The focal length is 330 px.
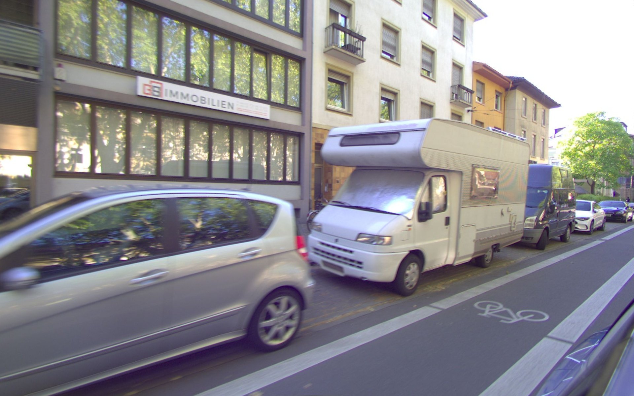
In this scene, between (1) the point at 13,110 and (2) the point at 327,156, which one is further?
(1) the point at 13,110

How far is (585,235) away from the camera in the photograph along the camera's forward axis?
13.5 metres

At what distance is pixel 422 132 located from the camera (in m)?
4.98

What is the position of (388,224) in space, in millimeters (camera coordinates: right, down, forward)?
(1150, 445, 5007)

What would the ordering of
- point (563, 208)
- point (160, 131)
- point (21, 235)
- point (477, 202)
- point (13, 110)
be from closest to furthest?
1. point (21, 235)
2. point (477, 202)
3. point (13, 110)
4. point (160, 131)
5. point (563, 208)

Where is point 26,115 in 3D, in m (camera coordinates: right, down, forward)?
(-7.21, -1.91, 8.25)

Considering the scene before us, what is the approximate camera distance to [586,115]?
4945 centimetres

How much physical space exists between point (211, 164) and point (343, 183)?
572 centimetres

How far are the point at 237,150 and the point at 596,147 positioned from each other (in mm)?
56486

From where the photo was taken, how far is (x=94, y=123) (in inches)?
337

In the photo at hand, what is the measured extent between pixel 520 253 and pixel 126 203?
31.5ft

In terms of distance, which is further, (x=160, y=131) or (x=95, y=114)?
(x=160, y=131)

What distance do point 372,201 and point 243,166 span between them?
6995 millimetres

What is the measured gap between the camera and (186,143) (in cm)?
1007

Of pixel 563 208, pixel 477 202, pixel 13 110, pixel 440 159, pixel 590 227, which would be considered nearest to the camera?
pixel 440 159

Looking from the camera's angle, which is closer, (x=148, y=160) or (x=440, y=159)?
(x=440, y=159)

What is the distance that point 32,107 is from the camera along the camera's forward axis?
801 centimetres

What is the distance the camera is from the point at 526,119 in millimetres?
26802

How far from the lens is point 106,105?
869 cm

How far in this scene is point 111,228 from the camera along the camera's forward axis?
11.9 feet

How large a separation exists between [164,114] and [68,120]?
2307 millimetres

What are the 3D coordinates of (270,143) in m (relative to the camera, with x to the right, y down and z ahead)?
(-1.61, -1.85, 12.38)

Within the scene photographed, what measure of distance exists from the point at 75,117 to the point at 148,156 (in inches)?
76.6
